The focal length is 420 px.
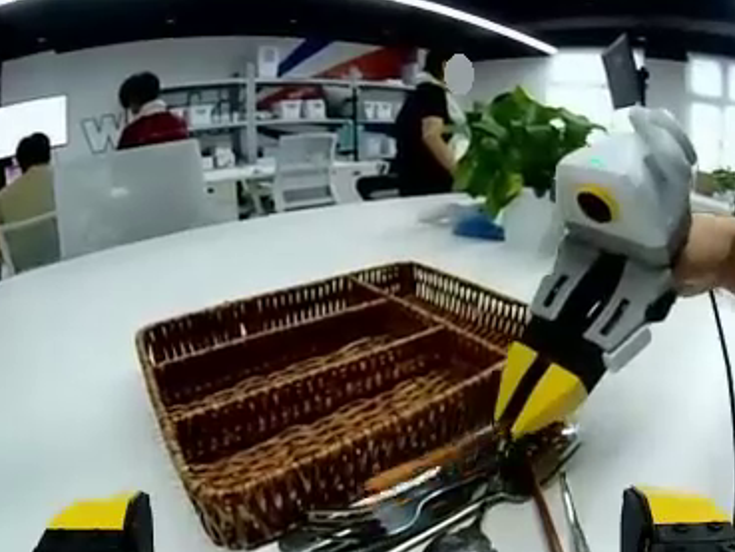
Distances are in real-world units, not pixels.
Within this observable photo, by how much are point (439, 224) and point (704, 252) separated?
32.77 inches

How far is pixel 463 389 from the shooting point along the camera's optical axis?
0.924 feet

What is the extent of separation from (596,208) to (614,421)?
20.4 cm

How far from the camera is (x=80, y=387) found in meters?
0.35

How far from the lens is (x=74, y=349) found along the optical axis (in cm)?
43.2

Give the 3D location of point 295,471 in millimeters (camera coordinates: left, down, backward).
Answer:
(39, 106, -210)

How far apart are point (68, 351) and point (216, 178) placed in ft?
7.95

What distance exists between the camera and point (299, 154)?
249.2cm

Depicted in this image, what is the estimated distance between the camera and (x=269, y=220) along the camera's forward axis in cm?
114.0

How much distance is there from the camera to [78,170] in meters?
0.90

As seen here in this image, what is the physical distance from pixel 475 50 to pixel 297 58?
2.42 m

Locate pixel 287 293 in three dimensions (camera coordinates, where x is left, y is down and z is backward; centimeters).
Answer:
(8.8, 1.9, -46.2)

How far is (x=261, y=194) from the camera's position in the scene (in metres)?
2.82

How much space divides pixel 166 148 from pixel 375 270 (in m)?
0.85

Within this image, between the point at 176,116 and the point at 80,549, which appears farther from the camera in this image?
the point at 176,116

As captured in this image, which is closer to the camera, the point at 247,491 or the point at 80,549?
the point at 80,549

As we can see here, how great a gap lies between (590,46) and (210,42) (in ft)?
13.67

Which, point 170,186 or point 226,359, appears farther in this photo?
point 170,186

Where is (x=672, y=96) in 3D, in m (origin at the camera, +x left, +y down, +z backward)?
(-3.229, -2.015, -3.336)

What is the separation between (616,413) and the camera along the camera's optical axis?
313mm

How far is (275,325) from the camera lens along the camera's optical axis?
0.46m

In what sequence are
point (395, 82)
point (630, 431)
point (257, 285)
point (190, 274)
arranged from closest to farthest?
point (630, 431), point (257, 285), point (190, 274), point (395, 82)

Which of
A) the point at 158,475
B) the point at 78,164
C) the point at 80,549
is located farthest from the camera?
the point at 78,164
